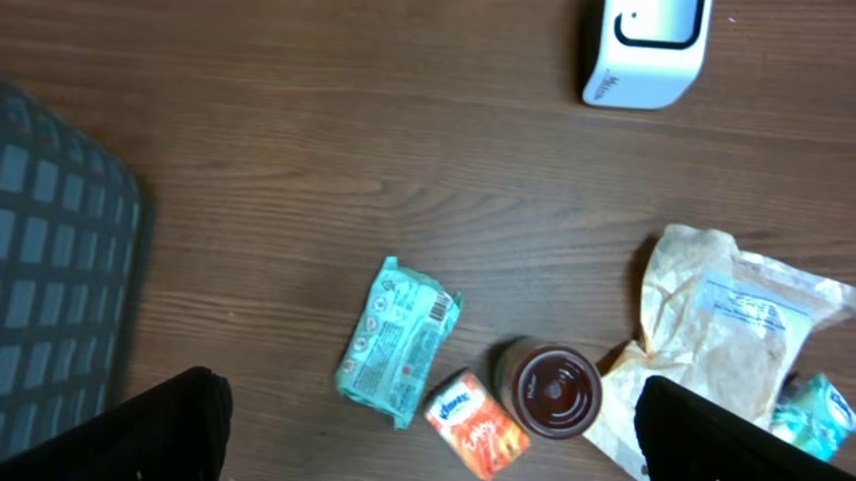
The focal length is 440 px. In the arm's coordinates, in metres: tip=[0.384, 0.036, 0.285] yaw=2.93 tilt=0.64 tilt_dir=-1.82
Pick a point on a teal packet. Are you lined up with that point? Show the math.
Teal packet: at (411, 313)
Going straight down, the gripper lands at: (416, 341)
Offset right in the image ≈ -0.005 m
Offset up in the image ≈ 0.023 m
Image right, in the arm's axes = (cos(yaw), sin(yaw)) = (cos(2.93), sin(2.93)) = (-0.978, 0.210)
Image up, in the arm's axes = (-sin(yaw), cos(yaw)) = (-0.210, -0.978)
Move = offset right × image right + offset up × image up = -0.005 × (-0.978, 0.210) + 0.023 × (-0.210, -0.978) = (0.000, -0.024) m
Goal = tip + move = (0.384, 0.036) + (0.000, -0.024) = (0.384, 0.012) m
Length of the move = √(0.000² + (-0.024)²) = 0.024 m
Lined up (within 0.02 m)? 0.024 ≥ 0.02, so no
